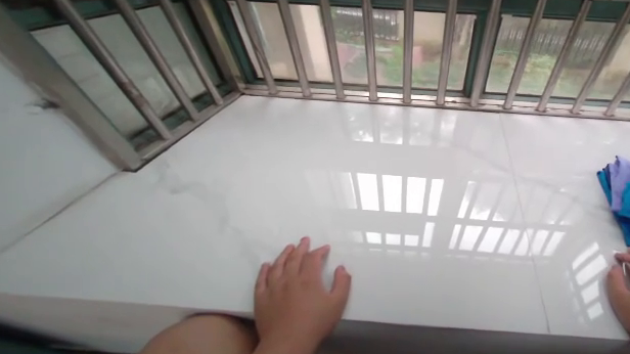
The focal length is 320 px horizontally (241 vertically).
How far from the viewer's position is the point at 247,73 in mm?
1066

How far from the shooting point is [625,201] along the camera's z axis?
17.48 inches

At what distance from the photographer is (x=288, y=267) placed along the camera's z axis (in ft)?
1.80

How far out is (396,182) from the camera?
137.2 cm

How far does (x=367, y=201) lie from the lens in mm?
1566

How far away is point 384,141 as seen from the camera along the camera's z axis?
1098 mm

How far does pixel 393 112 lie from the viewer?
0.94 metres
